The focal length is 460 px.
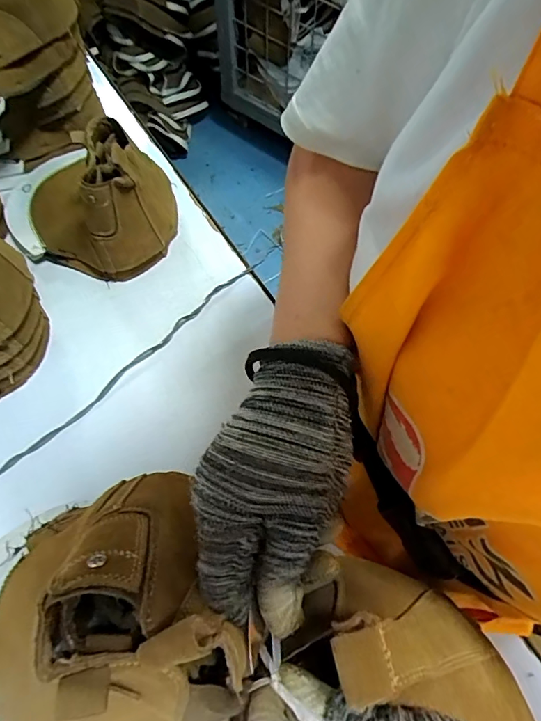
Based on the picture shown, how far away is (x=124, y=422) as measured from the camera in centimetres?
55.3

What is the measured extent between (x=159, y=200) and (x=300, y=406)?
1.574 ft

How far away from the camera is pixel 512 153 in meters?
0.158

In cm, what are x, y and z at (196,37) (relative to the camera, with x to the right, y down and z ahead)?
(-28.0, -122.2, 175.7)

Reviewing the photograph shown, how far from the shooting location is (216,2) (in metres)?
1.693

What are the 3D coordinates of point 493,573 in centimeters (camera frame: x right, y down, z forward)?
(12.0, 11.5, 24.6)

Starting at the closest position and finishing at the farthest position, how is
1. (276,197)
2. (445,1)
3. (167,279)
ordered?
(445,1) → (167,279) → (276,197)

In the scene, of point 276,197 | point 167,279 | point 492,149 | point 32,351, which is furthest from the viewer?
point 276,197

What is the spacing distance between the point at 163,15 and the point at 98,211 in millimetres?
1548

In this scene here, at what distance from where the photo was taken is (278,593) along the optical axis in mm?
213

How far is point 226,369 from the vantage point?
0.583m

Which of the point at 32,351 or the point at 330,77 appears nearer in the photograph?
the point at 330,77

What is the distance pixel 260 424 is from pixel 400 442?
0.267ft

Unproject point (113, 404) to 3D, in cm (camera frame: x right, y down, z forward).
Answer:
(-19.2, 5.4, 55.9)

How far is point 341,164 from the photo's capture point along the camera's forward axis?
0.954ft

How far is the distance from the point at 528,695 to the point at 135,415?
51.6cm

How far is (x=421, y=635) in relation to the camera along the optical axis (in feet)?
0.777

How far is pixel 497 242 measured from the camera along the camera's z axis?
175 millimetres

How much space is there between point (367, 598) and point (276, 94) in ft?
5.680

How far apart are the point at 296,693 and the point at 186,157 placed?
1924 millimetres

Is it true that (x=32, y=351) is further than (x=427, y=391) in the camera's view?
Yes

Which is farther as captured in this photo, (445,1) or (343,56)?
(343,56)

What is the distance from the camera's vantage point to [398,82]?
0.220 meters
